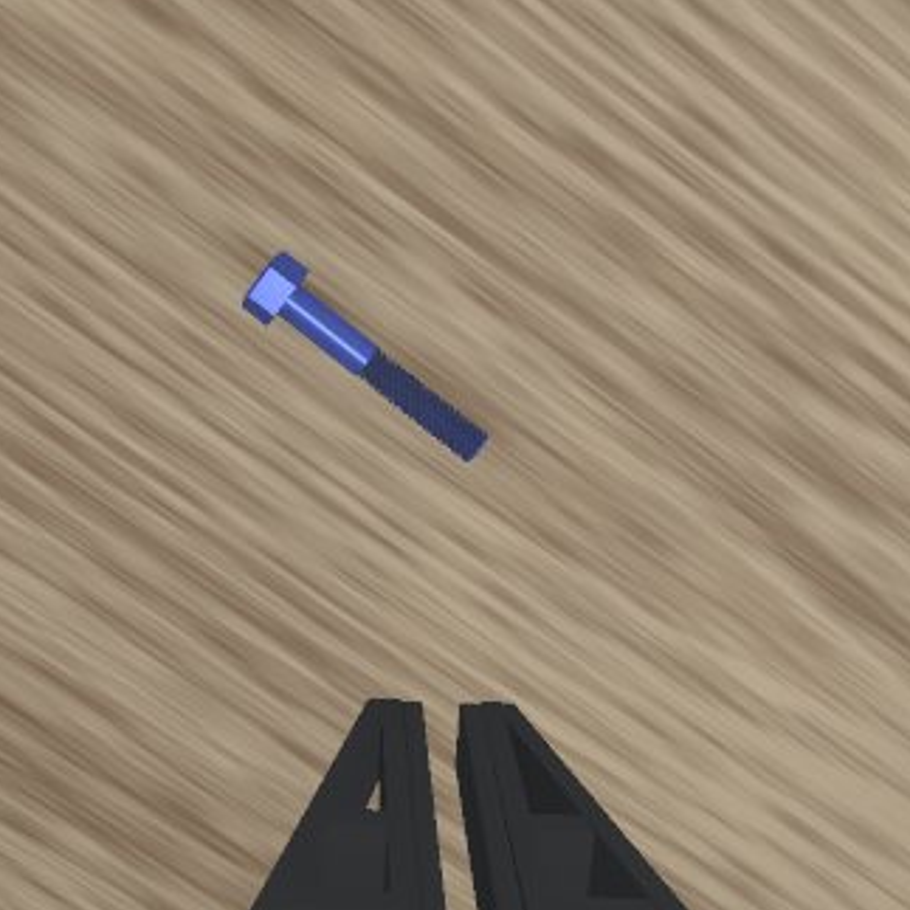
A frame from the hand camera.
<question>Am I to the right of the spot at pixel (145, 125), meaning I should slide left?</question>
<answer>Yes</answer>
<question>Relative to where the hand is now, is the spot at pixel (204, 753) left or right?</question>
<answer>Hmm, left.</answer>
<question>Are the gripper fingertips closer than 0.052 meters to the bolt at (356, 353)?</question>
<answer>No</answer>
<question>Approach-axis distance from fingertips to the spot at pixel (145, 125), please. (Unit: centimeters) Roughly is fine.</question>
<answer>About 14 centimeters, forward only.</answer>
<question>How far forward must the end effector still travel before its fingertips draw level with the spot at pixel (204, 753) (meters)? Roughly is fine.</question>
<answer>0.13 meters from the fingertips.</answer>
